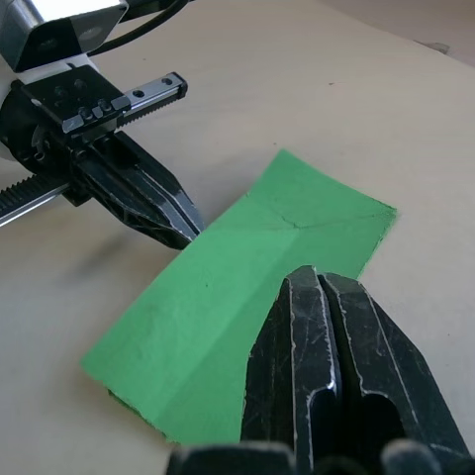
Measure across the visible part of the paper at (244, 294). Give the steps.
Actual size ≈ 14.2 cm
Edge pixels: (145, 418), (336, 181)
Size in the image = √((336 − 145)² + (418 − 181)²) = 304 px
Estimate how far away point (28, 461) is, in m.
0.13
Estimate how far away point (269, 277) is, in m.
0.17
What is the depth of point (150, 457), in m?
0.13
